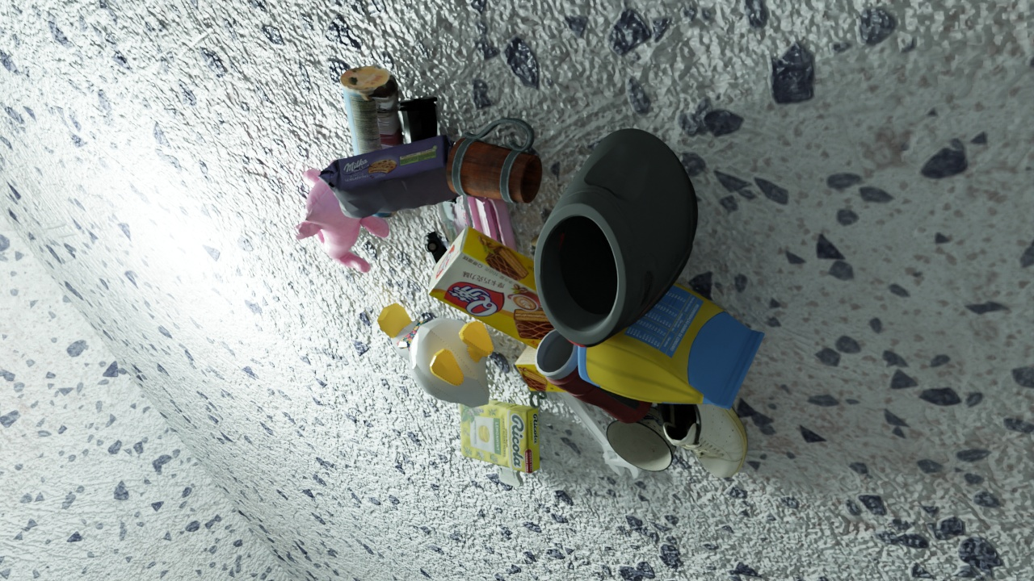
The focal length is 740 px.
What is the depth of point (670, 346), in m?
0.934
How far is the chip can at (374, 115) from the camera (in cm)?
111.8
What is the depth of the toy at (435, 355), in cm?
134.0
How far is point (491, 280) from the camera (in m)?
1.071
